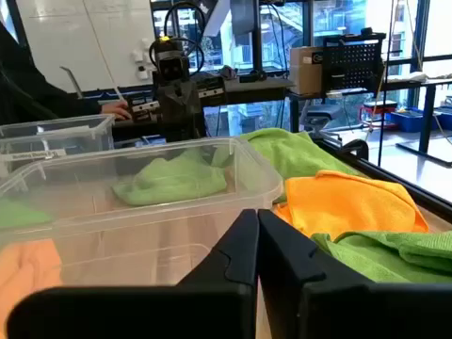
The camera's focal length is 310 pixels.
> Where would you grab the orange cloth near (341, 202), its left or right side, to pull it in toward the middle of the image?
left
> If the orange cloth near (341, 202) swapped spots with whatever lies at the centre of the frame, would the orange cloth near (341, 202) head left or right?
left
